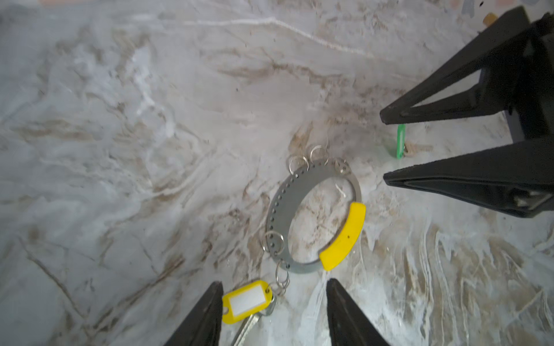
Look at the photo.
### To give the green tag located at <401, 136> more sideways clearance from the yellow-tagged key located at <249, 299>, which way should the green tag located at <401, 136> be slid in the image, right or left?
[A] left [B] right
B

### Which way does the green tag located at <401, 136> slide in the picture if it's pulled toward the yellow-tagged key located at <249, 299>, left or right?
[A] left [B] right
A

